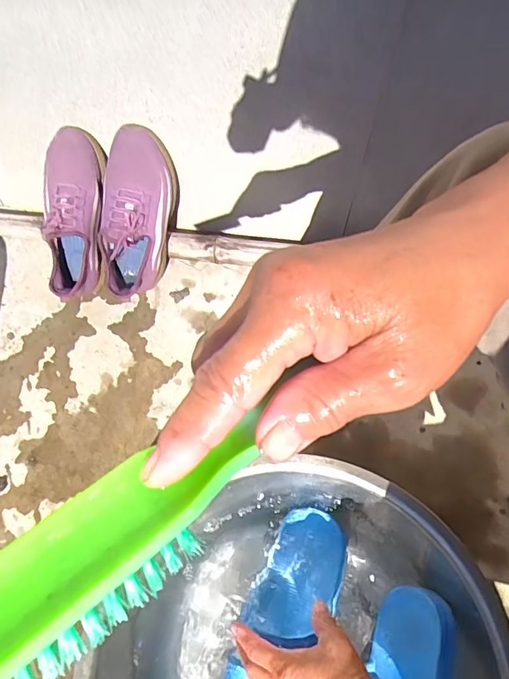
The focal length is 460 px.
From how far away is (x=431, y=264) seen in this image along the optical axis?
14.7 cm

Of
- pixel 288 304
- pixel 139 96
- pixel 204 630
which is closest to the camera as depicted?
pixel 288 304

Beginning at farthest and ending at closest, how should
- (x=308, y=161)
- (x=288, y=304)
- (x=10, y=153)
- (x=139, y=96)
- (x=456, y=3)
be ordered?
1. (x=10, y=153)
2. (x=308, y=161)
3. (x=139, y=96)
4. (x=456, y=3)
5. (x=288, y=304)

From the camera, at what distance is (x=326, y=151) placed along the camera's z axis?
24.26 inches

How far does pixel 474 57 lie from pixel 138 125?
0.399m

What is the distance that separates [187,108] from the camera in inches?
22.87

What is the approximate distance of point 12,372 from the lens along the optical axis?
27.27 inches

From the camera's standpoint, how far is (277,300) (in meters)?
0.142

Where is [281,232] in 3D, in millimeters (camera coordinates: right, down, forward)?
(43, -175, 764)

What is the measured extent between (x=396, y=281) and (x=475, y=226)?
0.044 m

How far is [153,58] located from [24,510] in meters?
0.589

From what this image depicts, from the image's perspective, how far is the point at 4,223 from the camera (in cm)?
75.1

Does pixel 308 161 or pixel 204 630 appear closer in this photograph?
pixel 204 630

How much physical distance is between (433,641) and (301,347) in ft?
1.549

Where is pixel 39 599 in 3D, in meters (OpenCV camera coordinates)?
(-0.061, 0.074, 0.126)

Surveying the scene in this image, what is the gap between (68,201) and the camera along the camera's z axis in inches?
24.79

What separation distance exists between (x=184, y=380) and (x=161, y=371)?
39 mm

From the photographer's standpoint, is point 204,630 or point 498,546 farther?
point 498,546

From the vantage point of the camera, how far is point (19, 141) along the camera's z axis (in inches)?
26.48

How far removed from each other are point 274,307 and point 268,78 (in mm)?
487

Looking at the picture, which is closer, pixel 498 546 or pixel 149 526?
pixel 149 526

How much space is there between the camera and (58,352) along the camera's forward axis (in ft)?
2.315

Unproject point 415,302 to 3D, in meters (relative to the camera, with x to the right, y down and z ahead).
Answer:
(0.049, -0.011, 0.141)
